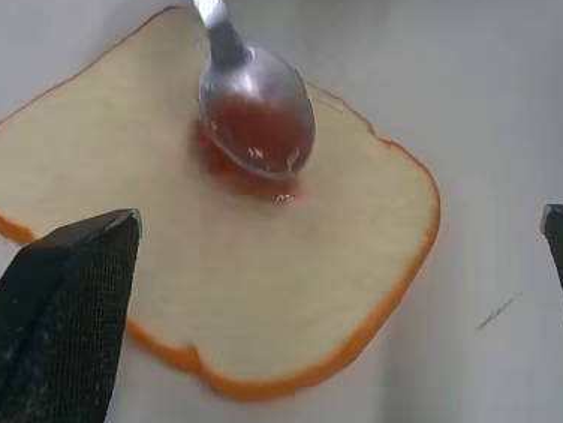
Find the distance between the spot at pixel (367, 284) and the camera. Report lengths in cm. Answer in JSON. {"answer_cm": 17.6}
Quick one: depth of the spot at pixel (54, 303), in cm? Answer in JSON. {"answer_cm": 7.0}
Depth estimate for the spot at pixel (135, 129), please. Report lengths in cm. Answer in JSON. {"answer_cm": 20.7}
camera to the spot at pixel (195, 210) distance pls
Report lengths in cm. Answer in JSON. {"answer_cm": 19.0}
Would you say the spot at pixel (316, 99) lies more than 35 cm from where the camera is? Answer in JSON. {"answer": false}
